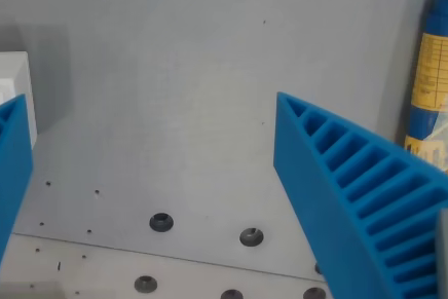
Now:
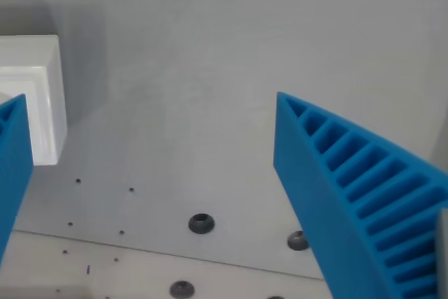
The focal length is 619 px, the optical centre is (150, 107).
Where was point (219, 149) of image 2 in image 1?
[175, 153]
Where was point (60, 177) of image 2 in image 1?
[31, 180]
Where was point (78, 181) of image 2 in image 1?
[48, 184]
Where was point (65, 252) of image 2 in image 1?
[37, 250]
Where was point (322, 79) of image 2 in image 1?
[264, 90]
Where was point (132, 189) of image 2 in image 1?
[97, 191]
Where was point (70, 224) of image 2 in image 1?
[41, 224]
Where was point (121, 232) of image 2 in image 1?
[89, 231]
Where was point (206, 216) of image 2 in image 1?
[165, 215]
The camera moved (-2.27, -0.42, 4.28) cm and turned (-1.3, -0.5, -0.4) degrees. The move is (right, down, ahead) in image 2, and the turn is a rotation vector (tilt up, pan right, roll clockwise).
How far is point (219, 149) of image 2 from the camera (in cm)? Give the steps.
In image 1: (175, 153)
Lens distortion: small
With the camera's turn undone = (175, 153) rotated by (1.3, 0.5, 0.4) degrees = (180, 139)
Disparity in x = 180 − 219 = -39 px
Pixels from centre = 180 − 150 = 30 px
Depth = (focal length × move right − pixels from centre × move ahead) ÷ disparity = (619 × (-2.27) − 30 × 4.28) ÷ (-39) = (-1405.13 − 128.4) ÷ (-39) = -1533.53 ÷ (-39) = 39.3 cm
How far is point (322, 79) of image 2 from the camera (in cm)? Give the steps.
In image 1: (264, 90)
Lens distortion: small
With the camera's turn undone = (264, 90) rotated by (1.3, 0.5, 0.4) degrees = (270, 77)
Disparity in x = 270 − 322 = -52 px
Pixels from centre = 270 − 150 = 120 px
Depth = (focal length × move right − pixels from centre × move ahead) ÷ disparity = (619 × (-2.27) − 120 × 4.28) ÷ (-52) = (-1405.13 − 513.6) ÷ (-52) = -1918.73 ÷ (-52) = 36.9 cm
